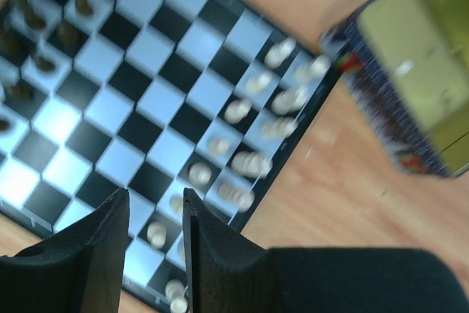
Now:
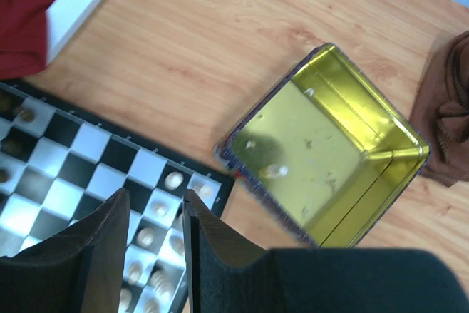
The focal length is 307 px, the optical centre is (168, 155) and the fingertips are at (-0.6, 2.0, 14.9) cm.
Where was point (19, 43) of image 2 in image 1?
out of view
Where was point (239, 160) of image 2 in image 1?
[363, 38]
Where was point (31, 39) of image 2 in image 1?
out of view
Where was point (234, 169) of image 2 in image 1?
[349, 54]
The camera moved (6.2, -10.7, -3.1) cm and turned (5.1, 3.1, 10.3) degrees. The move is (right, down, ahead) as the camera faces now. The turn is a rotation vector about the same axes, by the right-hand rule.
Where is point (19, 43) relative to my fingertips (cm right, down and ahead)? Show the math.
Same point in image 1: out of view, so can't triangulate
Depth: about 28.9 cm
Right of the camera: about -14.1 cm
Down from the camera: about -10.7 cm
From the fingertips = (right, down, depth) - fingertips = (-14.1, -10.7, 28.9) - (-0.6, 2.0, 14.9) = (-13.5, -12.7, 14.0) cm
Is that point where the fingertips would close? no
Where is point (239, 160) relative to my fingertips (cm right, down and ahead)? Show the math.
Same point in image 1: (363, 38)
Lens distortion: small
Corrected for the turn = (363, 38) rotated by (-5.1, -3.1, -10.3) degrees = (315, 42)
Parallax in y = 42 - 160 = -118 px
Pixels from centre = 42 - 155 = -113 px
Depth = (focal length * move down - pixels from centre * move ahead) / parallax = (307 * (-10.7) - (-113) * (-3.1)) / (-118) = (-3284.9 - 350.3) / (-118) = -3635.2 / (-118) = 30.8 cm
Right of the camera = (x - centre x) * depth / focal length = (239 - 168) * 30.8 / 307 = 7.1 cm
Down from the camera = (y - centre y) * depth / focal length = (160 - 155) * 30.8 / 307 = 0.5 cm
From the fingertips = (right, down, depth) - fingertips = (7.1, 0.5, 30.8) - (-0.6, 2.0, 14.9) = (7.7, -1.5, 15.9) cm
Is that point where the fingertips would close? no
